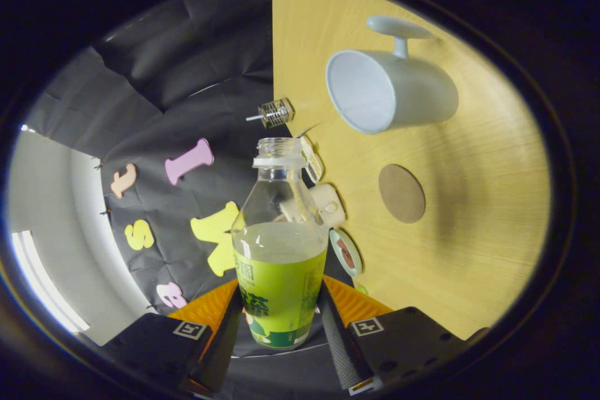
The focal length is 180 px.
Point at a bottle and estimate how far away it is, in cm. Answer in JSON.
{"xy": [277, 231], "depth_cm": 9.5}
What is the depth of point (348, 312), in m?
0.08
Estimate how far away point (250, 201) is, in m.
0.10
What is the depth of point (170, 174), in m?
0.83
